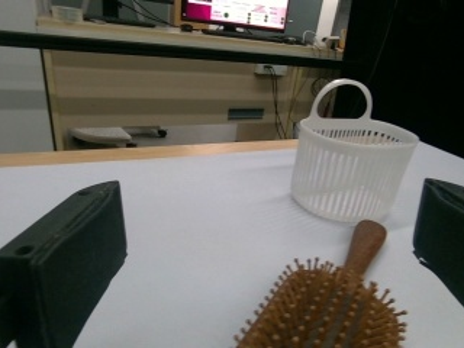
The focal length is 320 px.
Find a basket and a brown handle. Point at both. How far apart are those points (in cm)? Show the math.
Basket: pixel (354, 151), depth ≈ 30.5 cm
Brown handle: pixel (367, 237), depth ≈ 29.7 cm
Gap in the image plane ≈ 8.2 cm
Depth gap = 30.5 - 29.7 = 0.8 cm
Distance = √(gap in the image plane² + depth gap²) = √(8.2² + 0.8²) = 8.2 cm
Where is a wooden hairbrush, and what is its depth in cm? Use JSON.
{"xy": [322, 311], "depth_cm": 18.9}
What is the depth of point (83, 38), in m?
0.96
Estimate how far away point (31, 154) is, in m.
0.45
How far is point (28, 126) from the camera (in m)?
1.21
